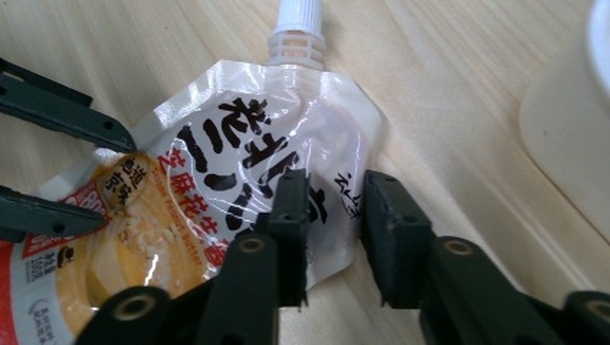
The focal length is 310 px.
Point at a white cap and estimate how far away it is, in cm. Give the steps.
Location: (299, 17)
Edges: (278, 15), (321, 20)
Apparent size = √((321 - 278)² + (20 - 15)²) = 43 px
Actual size ≈ 1.6 cm
Distance = focal length · actual size / apparent size = 310 · 1.6 / 43 = 11.5 cm
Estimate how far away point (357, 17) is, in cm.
13.0
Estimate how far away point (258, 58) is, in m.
0.135
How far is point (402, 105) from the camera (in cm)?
11.9
